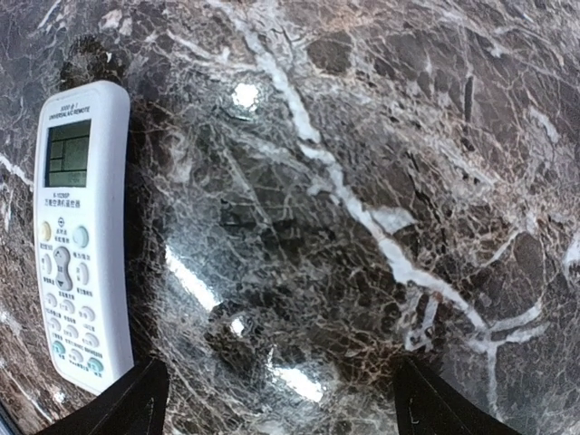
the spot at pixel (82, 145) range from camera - 97 mm
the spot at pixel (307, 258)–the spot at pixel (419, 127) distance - 56 mm
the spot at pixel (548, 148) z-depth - 79 mm
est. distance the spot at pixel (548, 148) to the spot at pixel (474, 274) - 53 mm
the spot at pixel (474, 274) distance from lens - 88 mm
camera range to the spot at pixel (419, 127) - 90 mm
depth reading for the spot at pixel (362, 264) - 97 mm
